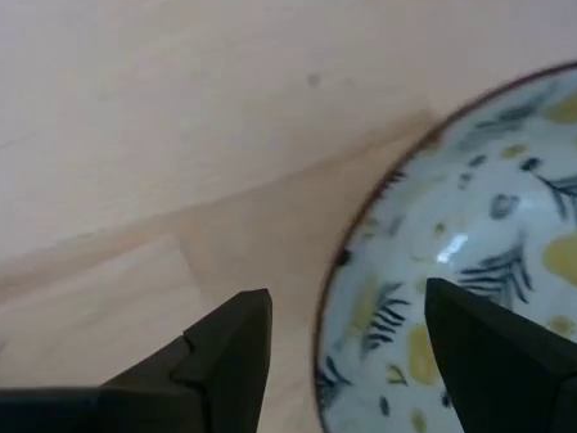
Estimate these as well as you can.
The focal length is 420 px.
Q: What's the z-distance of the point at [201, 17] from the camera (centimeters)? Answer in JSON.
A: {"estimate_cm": 13.7}
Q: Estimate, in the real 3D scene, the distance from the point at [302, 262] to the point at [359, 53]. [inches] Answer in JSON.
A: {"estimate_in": 2.9}
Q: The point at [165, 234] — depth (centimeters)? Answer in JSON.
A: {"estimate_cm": 14.9}
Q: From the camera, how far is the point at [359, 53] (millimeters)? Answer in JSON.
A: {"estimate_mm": 137}
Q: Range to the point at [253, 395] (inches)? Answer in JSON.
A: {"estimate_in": 3.4}
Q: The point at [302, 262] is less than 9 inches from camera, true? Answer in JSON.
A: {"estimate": true}
